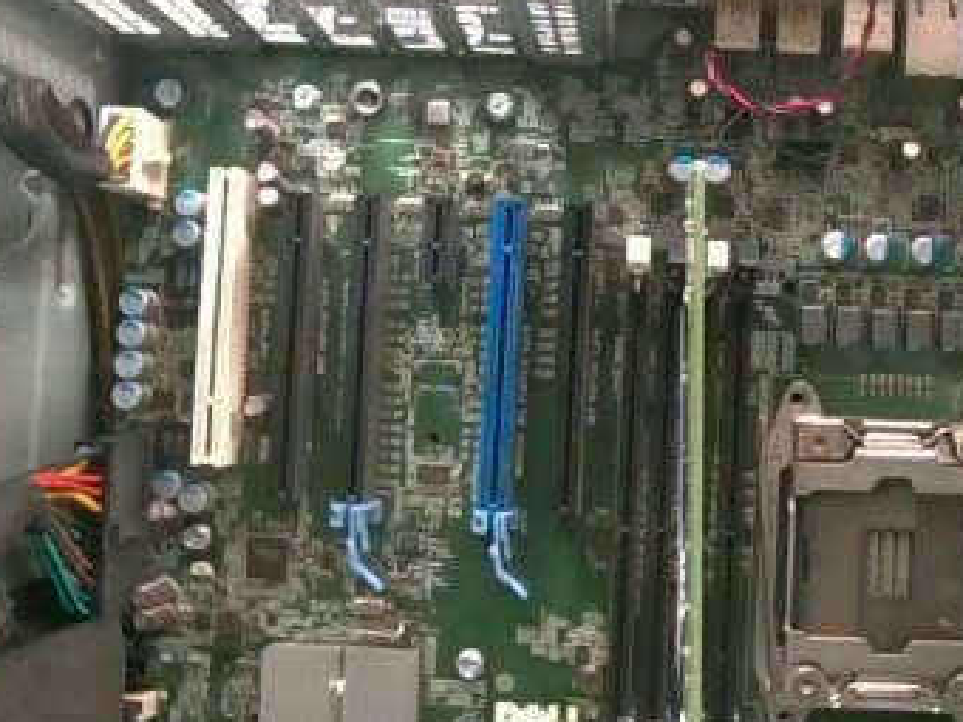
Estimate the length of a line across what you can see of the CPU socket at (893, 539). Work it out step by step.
True size ≈ 8.2 cm
Edge pixels: (888, 709), (898, 423)
Size in pixels = sqrt((898 - 888)^2 + (709 - 423)^2) = 286 px
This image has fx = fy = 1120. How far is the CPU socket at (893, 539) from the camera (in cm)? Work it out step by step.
Distance from the camera = focal length * true size / size in pixels = 1120 * 8.2 / 286 = 32.1 cm
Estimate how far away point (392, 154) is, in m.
0.333
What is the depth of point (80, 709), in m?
0.279
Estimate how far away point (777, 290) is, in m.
0.331
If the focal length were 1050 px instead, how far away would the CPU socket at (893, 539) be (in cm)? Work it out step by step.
Distance from the camera = focal length * true size / size in pixels = 1050 * 8.2 / 286 = 30.1 cm
